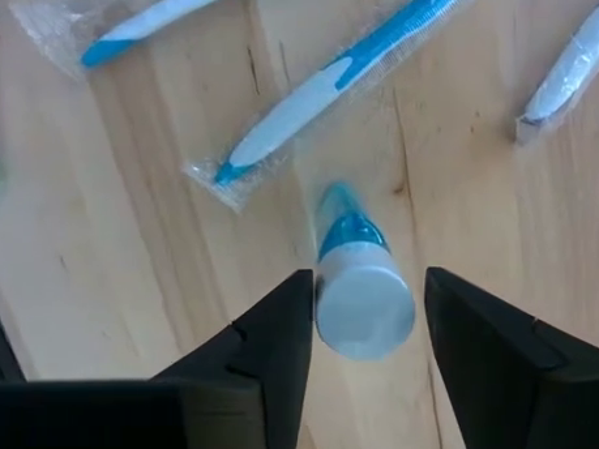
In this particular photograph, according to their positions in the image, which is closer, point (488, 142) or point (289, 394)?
point (289, 394)

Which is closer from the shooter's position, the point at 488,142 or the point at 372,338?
the point at 372,338

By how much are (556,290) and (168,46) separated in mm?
193

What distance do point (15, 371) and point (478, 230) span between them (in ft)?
0.70

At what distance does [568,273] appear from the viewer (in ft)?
0.59

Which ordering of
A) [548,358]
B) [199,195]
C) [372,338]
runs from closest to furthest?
[548,358]
[372,338]
[199,195]

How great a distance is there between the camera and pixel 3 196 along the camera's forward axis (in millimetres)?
181

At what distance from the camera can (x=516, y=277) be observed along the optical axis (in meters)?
0.18

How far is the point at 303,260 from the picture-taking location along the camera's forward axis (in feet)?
0.60

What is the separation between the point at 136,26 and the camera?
0.16m

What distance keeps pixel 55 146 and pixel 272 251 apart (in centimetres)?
9.5

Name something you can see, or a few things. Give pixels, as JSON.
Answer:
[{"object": "small blue tube", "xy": [342, 232]}]

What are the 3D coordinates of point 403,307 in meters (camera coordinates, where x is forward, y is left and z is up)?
(0.097, -0.024, -0.019)

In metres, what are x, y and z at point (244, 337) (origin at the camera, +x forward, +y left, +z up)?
(0.070, 0.009, -0.018)

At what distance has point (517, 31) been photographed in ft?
0.51

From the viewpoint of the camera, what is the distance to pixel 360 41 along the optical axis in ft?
0.52

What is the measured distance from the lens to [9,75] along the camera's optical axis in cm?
16.9

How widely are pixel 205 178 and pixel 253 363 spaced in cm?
12.4
